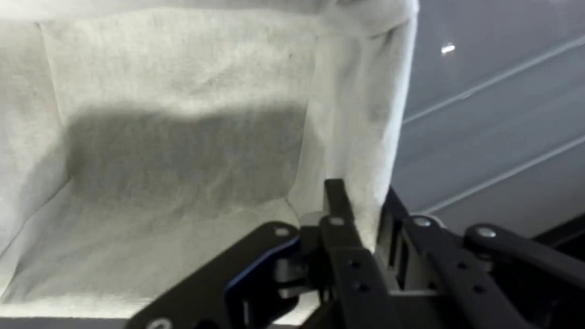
<question>I'd like to know how much farther the spot at pixel (139, 113) is than the spot at pixel (364, 136) from where the camera is.</question>
<answer>Approximately 6.9 centimeters</answer>
<question>distance camera the brown basket located at (184, 156)</question>
<answer>Approximately 21.3 centimeters</answer>
<question>What's the straight distance from the brown basket located at (184, 156) over to the spot at pixel (415, 263)?</question>
<answer>Approximately 14.3 centimeters</answer>
<question>The spot at pixel (152, 201) and the spot at pixel (415, 263): which is further from the camera?</question>
<answer>The spot at pixel (152, 201)</answer>
<question>How far from the spot at pixel (152, 201) is the spot at pixel (364, 136)?</question>
<answer>Approximately 13.3 centimeters</answer>
<question>Guess how far the spot at pixel (63, 84) is from the lens.</question>
<answer>Approximately 19.1 centimeters</answer>
<question>Let me know the depth of the spot at pixel (127, 137).</question>
<answer>Approximately 20.7 centimeters</answer>
